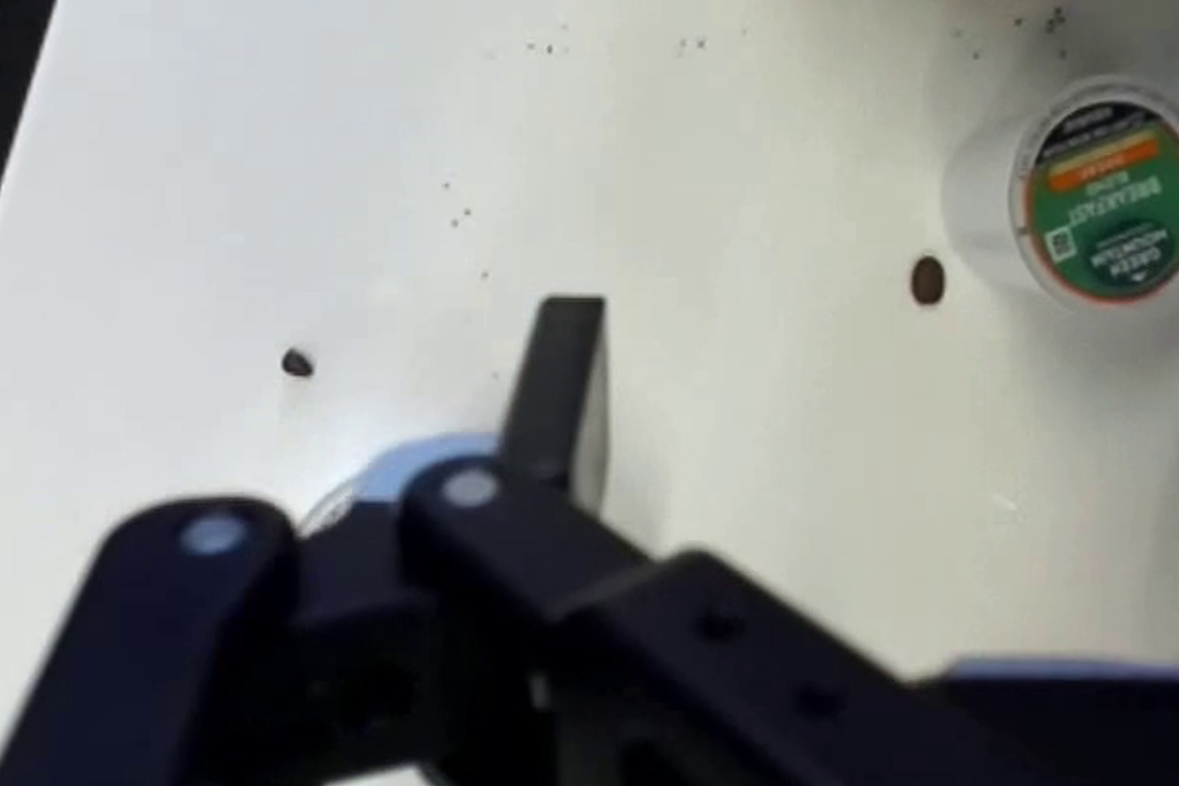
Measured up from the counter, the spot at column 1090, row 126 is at 1.7 inches.
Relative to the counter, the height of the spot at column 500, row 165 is 0.0 inches.
